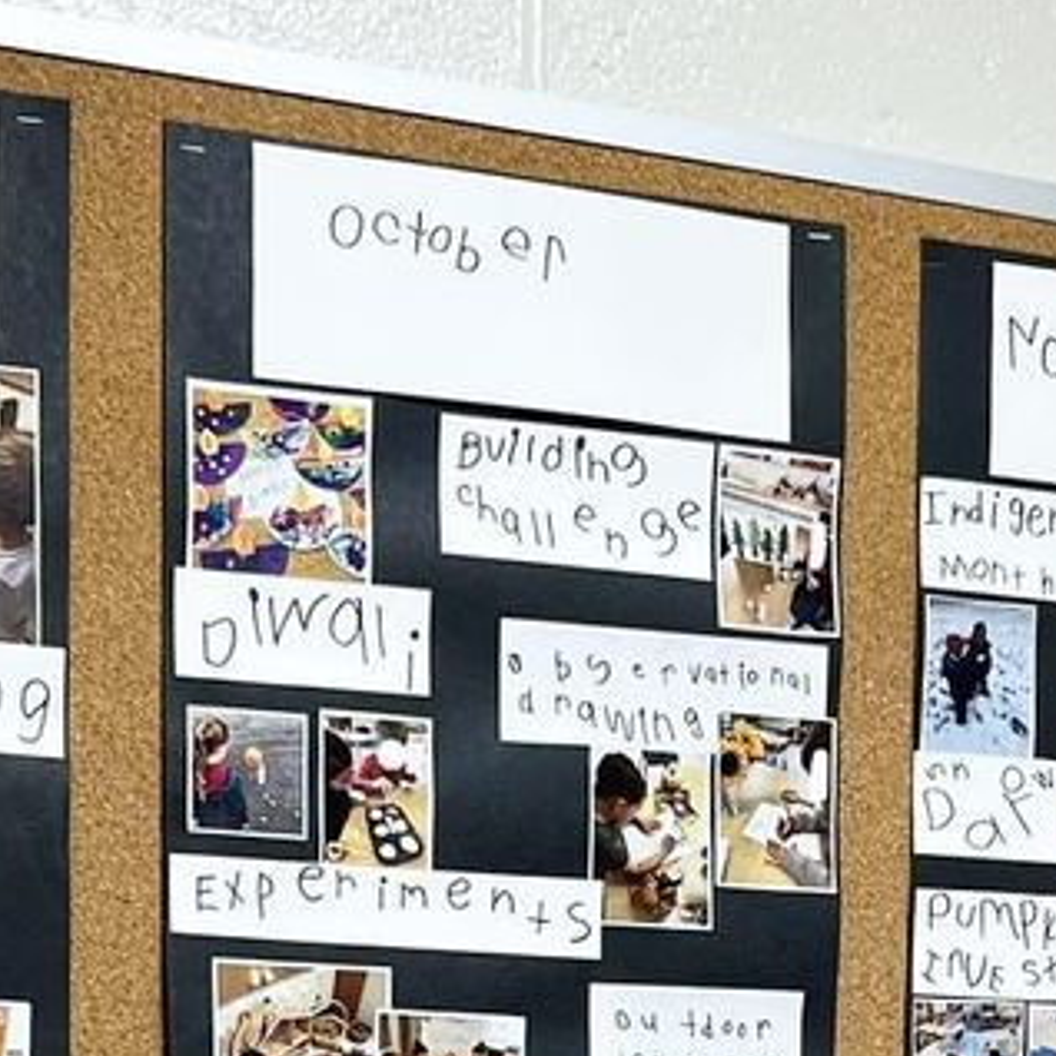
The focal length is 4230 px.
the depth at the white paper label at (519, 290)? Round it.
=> 85 in
